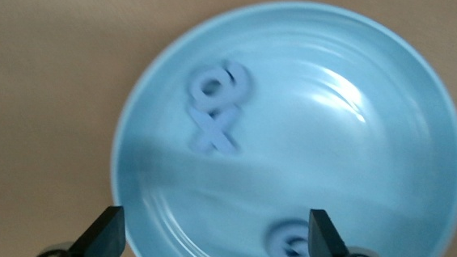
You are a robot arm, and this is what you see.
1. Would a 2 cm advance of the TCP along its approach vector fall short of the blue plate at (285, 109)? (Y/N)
Y
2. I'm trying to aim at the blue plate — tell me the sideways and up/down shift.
right 4.0 cm, up 5.7 cm
